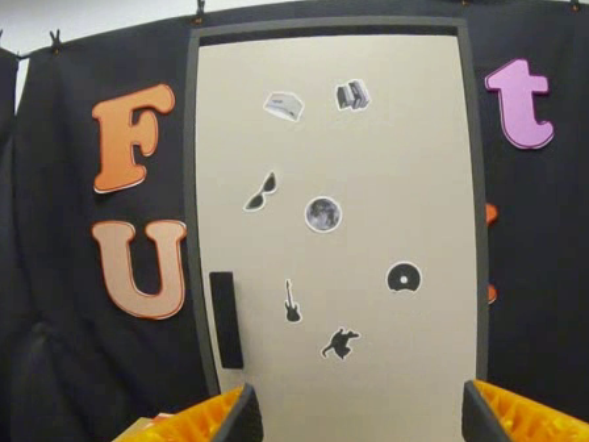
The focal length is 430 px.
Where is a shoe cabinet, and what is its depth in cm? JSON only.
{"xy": [337, 261], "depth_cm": 50.0}
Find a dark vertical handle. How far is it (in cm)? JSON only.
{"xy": [225, 320], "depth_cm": 47.3}
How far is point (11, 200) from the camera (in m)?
0.938
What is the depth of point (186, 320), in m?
0.977
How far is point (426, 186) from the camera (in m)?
0.505
